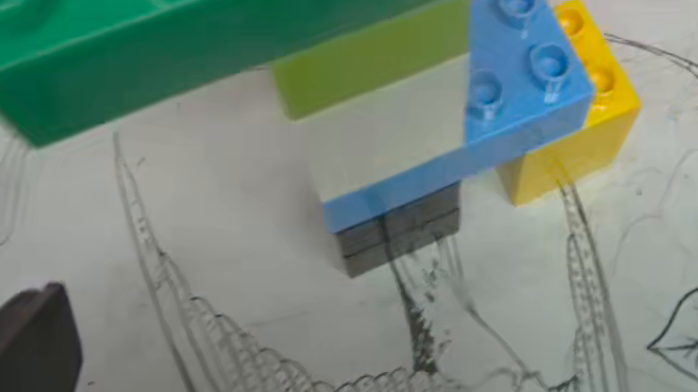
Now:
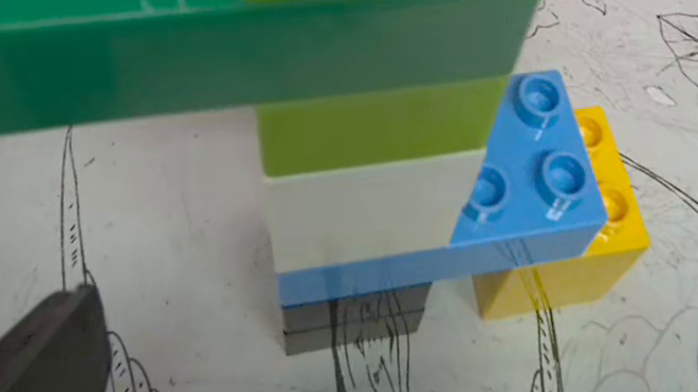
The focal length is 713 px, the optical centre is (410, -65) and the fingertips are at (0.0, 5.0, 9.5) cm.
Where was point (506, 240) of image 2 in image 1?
[512, 128]
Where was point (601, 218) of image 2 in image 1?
[590, 90]
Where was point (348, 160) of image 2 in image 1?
[355, 90]
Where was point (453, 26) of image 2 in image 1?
out of view
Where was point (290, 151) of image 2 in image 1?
[305, 95]
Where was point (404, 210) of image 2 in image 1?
[416, 123]
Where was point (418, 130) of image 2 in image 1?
[408, 52]
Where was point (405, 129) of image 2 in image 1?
[397, 53]
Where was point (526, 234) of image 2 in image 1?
[528, 119]
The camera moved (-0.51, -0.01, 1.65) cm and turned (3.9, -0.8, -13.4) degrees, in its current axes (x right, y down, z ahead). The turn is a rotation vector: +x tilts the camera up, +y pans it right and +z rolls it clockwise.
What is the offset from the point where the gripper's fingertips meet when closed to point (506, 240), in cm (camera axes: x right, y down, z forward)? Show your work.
Same point in image 1: (512, 128)
Lens distortion: small, but non-square pixels can throw off triangulation
Estimated depth ≈ 13.2 cm
Right of the camera ≈ 1.8 cm
Down from the camera ≈ 5.3 cm
Offset = (right, down, depth) - fingertips = (1.8, 5.3, 13.2) - (0.0, 5.0, 9.5) = (1.8, 0.3, 3.7) cm
Between the fingers? no
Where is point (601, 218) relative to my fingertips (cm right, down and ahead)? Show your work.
Same point in image 1: (590, 90)
Lens distortion: small
Corrected for the turn = (590, 90) rotated by (-3.9, 0.8, 13.4) degrees = (557, 182)
Disparity in x = 557 - 601 = -44 px
Pixels from centre = 557 - 410 = 147 px
Depth = (focal length · move right - pixels from centre · move ahead) / disparity = (713 · (-0.51) - 147 · 1.65) / (-44) = (-363.63 - 242.55) / (-44) = -606.18 / (-44) = 13.8 cm
Right of the camera ≈ 3.7 cm
Down from the camera ≈ 5.1 cm
Offset = (right, down, depth) - fingertips = (3.7, 5.1, 13.8) - (0.0, 5.0, 9.5) = (3.7, 0.1, 4.3) cm
Between the fingers? no
